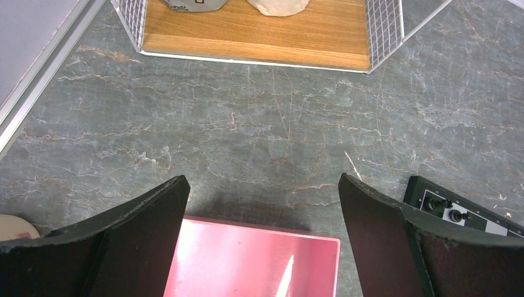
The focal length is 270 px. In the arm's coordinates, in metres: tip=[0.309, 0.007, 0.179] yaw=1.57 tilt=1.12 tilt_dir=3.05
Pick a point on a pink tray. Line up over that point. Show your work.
Pink tray: pixel (243, 260)
Where the gripper would land: (239, 197)
Gap right in the image ≈ 0.005 m
Gap up in the image ≈ -0.068 m
Image right, in the arm's axes = (cos(yaw), sin(yaw)) = (cos(1.57), sin(1.57)) = (0.001, 1.000)
Image up, in the arm's axes = (-sin(yaw), cos(yaw)) = (-1.000, 0.001)
Move = gap right × image right + gap up × image up = 0.005 × (0.001, 1.000) + (-0.068) × (-1.000, 0.001) = (0.068, 0.005) m
Goal = tip + move = (0.309, 0.007) + (0.068, 0.005) = (0.377, 0.012) m
Length of the move = √(0.068² + 0.005²) = 0.068 m
Lined up already (within 0.02 m)? 0.068 ≥ 0.02, so no
